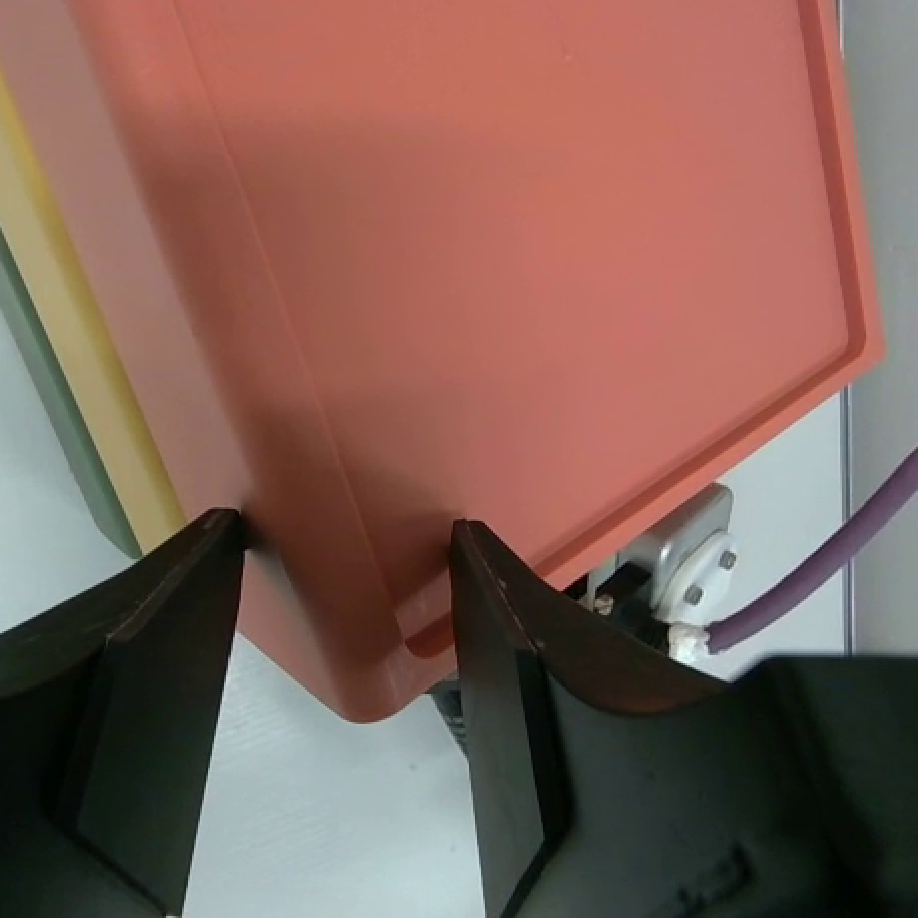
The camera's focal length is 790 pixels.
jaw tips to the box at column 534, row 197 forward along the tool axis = 50 millimeters
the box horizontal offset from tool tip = 36 millimeters to the right
